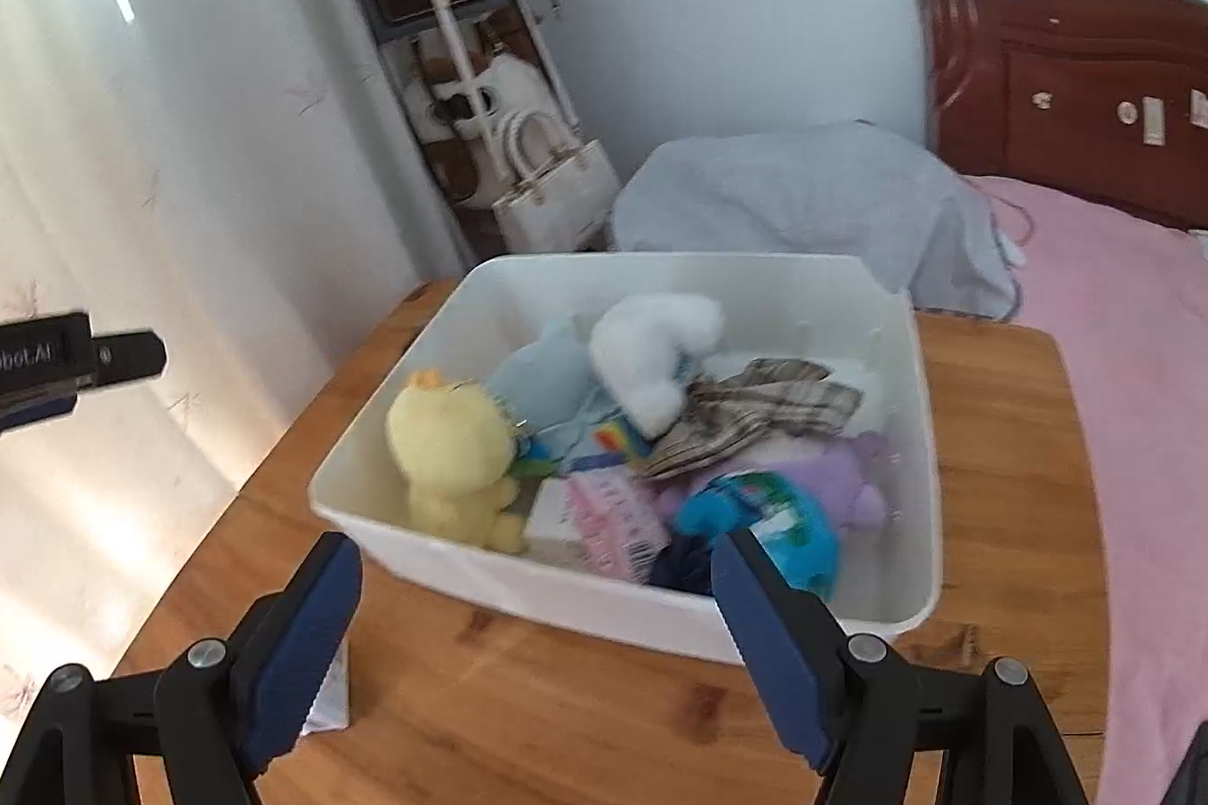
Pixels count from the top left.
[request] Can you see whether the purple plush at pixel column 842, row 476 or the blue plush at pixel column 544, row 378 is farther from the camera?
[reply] The blue plush
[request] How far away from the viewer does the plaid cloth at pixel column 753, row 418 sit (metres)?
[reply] 0.248 metres
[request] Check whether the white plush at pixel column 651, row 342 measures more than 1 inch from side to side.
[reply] Yes
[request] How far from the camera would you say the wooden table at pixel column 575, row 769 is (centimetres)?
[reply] 21.9 centimetres
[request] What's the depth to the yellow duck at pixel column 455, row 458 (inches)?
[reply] 10.9 inches
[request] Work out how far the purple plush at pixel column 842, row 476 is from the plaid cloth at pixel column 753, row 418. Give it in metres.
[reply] 0.052 metres
